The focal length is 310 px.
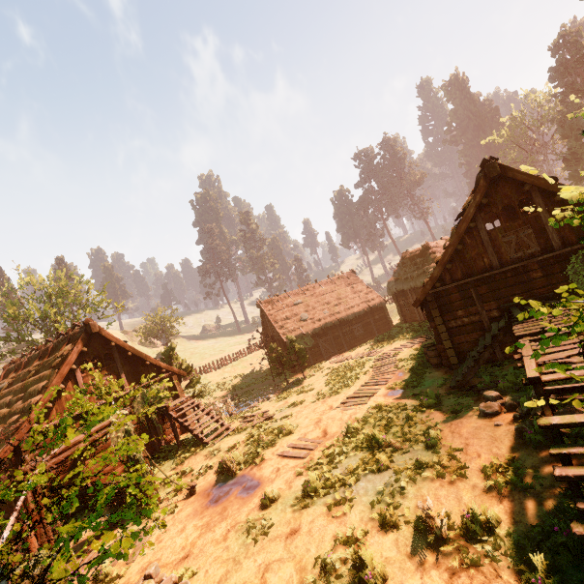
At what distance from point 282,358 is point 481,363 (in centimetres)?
1652

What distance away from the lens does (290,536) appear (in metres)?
7.29

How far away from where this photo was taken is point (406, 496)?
721 centimetres

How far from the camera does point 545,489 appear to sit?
584 centimetres

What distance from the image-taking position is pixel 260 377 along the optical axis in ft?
110

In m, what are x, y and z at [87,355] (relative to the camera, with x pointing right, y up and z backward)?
(-10.84, -3.36, -16.44)

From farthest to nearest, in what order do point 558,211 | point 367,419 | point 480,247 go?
point 480,247 > point 367,419 > point 558,211

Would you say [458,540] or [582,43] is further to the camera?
[582,43]

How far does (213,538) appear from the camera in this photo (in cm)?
826

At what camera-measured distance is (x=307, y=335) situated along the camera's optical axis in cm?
3043

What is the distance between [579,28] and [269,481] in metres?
61.7

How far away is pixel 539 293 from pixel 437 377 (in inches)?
206

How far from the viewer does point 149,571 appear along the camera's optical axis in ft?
24.4

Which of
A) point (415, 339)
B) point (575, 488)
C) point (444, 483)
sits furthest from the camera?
point (415, 339)

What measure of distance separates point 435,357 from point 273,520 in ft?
34.3

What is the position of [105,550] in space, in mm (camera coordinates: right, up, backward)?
(-2190, -3046, -3671)

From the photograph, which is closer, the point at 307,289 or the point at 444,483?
the point at 444,483

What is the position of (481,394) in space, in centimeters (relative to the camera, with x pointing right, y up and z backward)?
(631, -342, -1030)

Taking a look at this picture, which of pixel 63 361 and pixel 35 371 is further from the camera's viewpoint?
pixel 35 371

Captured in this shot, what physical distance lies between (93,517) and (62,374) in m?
13.6

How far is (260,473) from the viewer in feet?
35.3

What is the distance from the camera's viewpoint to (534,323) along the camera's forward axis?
939cm

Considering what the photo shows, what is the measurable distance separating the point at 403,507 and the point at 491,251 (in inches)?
416
